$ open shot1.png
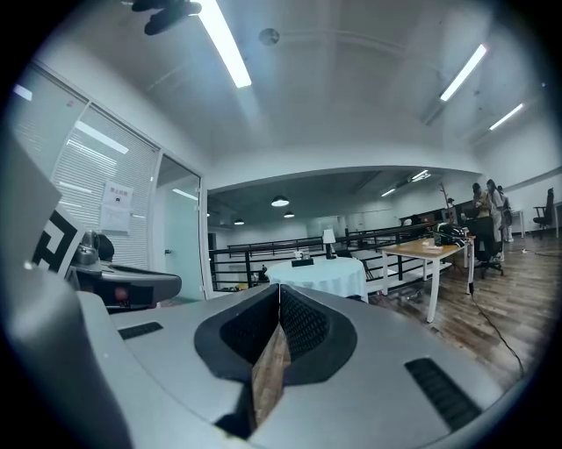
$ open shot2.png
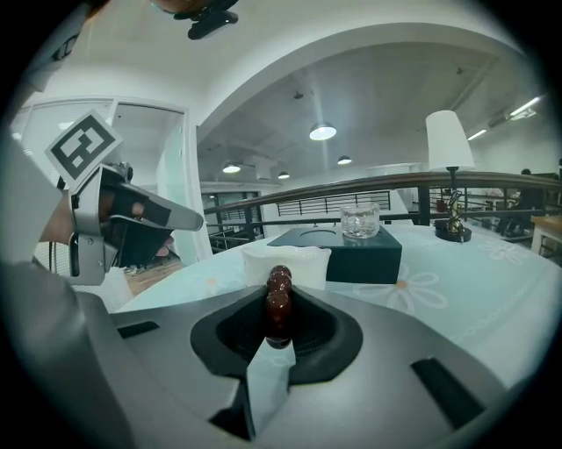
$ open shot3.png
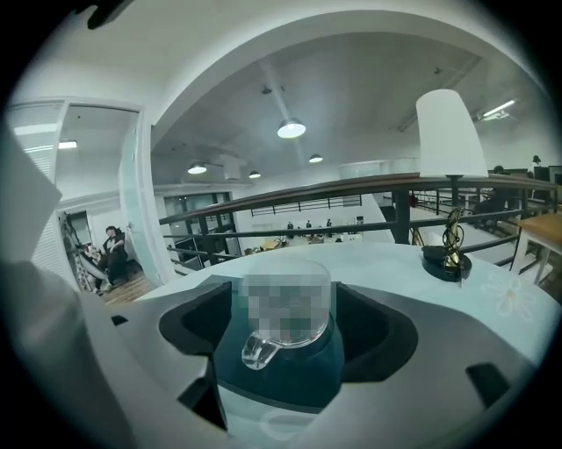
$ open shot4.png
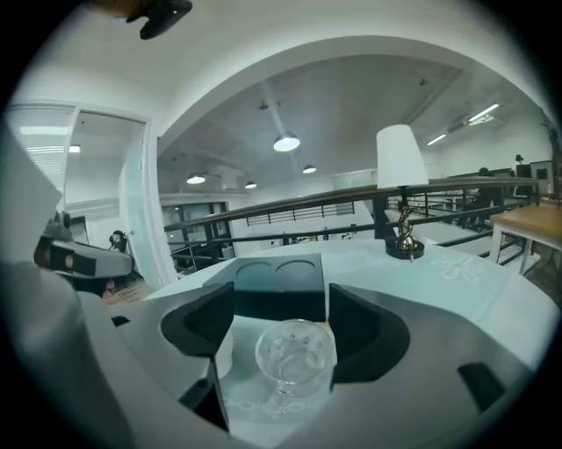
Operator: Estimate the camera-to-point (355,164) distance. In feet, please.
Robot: 16 feet
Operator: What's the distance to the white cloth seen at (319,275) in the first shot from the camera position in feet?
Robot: 3 feet
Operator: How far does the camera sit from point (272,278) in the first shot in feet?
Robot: 4 feet
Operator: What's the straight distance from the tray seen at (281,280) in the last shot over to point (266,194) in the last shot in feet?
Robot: 22 feet
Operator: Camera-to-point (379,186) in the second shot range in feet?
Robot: 2 feet
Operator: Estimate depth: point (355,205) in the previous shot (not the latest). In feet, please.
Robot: 16 feet
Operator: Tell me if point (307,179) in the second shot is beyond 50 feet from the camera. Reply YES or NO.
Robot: NO
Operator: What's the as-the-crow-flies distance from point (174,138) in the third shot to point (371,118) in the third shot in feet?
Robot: 19 feet
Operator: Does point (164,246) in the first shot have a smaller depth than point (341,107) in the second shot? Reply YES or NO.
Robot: YES
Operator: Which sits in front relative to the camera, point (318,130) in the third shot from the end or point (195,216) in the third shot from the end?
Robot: point (195,216) in the third shot from the end
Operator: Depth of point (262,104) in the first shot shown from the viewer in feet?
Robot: 7 feet
